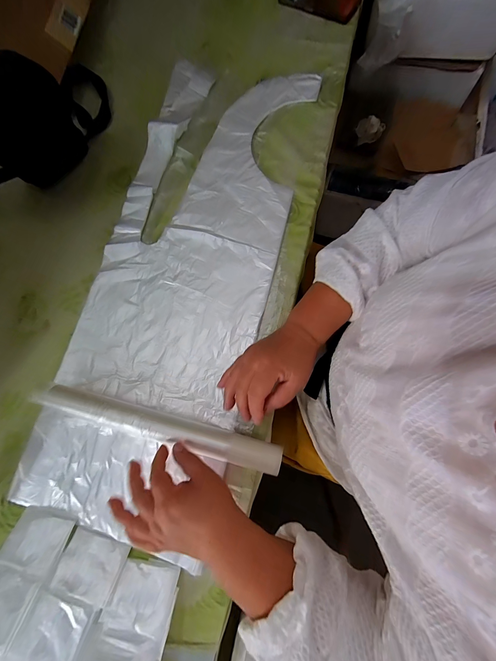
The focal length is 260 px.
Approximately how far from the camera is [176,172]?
0.506 meters

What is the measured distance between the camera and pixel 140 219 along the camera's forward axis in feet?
1.625

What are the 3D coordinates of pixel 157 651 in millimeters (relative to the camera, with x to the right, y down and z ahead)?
(-114, 410, 352)

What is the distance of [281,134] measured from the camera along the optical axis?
0.485 metres

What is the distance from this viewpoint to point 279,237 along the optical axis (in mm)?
452

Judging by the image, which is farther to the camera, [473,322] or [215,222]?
[215,222]

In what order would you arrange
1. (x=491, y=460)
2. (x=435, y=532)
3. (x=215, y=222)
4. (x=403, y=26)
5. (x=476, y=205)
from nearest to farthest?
(x=491, y=460), (x=435, y=532), (x=476, y=205), (x=215, y=222), (x=403, y=26)

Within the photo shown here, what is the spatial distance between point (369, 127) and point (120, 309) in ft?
2.978

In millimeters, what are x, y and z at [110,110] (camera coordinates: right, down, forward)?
(-282, -458, 552)

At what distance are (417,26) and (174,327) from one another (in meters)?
1.083

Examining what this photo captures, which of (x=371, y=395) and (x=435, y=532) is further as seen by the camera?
(x=371, y=395)

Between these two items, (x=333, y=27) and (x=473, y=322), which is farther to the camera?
(x=333, y=27)

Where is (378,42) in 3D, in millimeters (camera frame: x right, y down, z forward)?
(393, -864, 746)

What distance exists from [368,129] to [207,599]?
1179mm

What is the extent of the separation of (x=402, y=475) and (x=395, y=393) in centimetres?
6.6

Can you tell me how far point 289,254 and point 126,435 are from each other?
1.294ft

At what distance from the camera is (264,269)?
0.445 meters

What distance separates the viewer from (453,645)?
17.0 cm

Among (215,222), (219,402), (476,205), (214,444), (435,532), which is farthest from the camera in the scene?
(215,222)

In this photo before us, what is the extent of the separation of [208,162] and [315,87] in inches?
9.95

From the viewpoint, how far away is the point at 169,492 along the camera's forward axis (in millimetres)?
313

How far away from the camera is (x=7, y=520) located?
0.439 meters

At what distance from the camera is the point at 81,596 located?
0.373 meters
